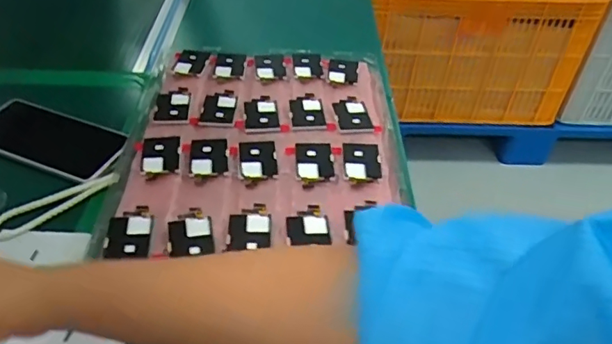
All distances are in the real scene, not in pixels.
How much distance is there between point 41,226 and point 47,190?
0.036m

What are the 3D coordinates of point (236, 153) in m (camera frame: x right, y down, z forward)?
(-0.063, -0.016, 0.465)

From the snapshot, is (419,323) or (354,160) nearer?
(419,323)

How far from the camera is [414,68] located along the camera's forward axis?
4.570 ft

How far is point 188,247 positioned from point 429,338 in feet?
0.677

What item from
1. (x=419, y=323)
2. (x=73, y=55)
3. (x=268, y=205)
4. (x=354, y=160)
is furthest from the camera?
(x=73, y=55)

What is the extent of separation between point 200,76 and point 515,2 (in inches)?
39.25

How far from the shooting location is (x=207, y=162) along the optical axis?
1.479ft

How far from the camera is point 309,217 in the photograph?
415mm

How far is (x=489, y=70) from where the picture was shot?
1442mm

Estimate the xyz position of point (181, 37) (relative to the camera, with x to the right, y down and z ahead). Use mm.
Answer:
(-196, -212, 810)

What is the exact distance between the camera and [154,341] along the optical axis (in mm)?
302

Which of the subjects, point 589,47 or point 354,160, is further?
point 589,47

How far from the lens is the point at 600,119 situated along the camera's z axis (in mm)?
1617

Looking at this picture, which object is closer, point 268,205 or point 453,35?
point 268,205

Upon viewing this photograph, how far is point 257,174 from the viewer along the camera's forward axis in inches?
17.58

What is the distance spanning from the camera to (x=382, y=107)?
539mm

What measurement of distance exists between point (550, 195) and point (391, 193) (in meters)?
1.437

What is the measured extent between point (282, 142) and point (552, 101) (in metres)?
1.309

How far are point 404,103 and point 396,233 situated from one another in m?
1.205

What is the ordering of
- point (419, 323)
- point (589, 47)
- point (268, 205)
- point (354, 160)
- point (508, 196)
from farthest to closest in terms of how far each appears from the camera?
point (508, 196) > point (589, 47) > point (354, 160) > point (268, 205) > point (419, 323)

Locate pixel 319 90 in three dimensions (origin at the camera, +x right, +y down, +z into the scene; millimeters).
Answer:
(14, -85, 541)

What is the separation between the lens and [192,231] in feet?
1.306
